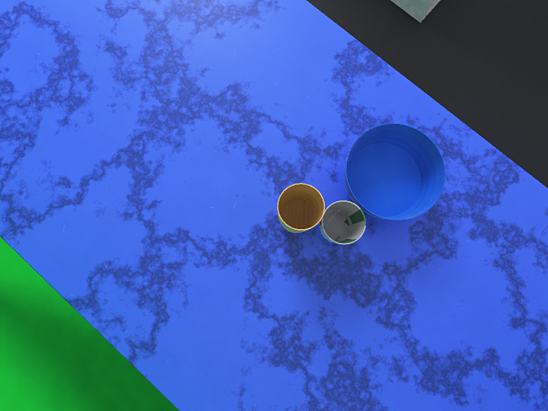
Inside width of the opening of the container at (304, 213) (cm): 5
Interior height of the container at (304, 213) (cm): 9
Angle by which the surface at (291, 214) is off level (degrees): 0
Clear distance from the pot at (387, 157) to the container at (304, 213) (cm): 4
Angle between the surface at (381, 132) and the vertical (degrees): 10
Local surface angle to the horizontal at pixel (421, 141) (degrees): 82
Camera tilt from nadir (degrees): 9
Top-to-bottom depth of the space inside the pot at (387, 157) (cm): 5
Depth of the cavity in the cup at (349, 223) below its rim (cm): 6
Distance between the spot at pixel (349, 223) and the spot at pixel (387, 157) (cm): 11
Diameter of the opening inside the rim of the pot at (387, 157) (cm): 13
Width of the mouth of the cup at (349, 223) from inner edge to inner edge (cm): 5
